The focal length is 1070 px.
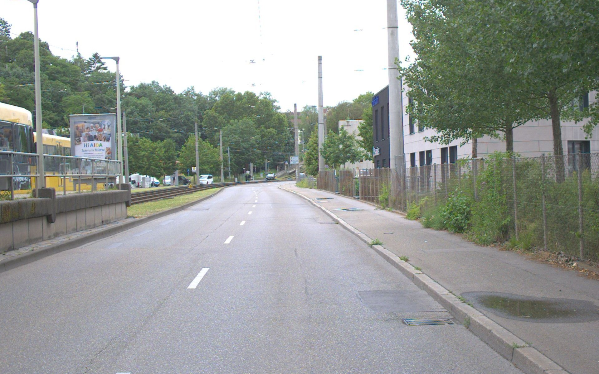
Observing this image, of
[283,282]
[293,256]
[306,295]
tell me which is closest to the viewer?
[306,295]

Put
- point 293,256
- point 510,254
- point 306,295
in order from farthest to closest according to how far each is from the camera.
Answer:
point 293,256, point 510,254, point 306,295

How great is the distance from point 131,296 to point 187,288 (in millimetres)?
1083

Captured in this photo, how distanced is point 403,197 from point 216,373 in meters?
31.7

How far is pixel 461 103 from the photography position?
27359 millimetres

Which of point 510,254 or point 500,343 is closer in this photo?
point 500,343

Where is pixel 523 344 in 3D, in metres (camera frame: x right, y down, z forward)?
(1.88, 1.33, 8.88)

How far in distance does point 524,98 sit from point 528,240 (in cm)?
575

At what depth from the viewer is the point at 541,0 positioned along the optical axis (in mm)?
14066

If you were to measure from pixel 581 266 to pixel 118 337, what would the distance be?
763 cm

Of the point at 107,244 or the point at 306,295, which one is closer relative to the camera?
the point at 306,295

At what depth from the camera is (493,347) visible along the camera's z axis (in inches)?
371

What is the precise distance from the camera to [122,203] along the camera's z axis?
98.8 feet

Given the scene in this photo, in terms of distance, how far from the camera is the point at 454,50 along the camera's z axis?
2492 centimetres

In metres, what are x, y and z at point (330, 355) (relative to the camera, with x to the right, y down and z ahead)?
(0.28, 1.43, 8.95)

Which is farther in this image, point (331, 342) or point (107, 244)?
point (107, 244)

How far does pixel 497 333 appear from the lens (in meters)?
9.54

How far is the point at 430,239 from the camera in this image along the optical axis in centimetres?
2304

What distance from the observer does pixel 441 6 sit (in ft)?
93.0

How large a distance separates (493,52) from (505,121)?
8.20 metres

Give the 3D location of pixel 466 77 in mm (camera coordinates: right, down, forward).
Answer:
(3655, -2260, 23059)

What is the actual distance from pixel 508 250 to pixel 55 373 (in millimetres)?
12004

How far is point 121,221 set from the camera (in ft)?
100
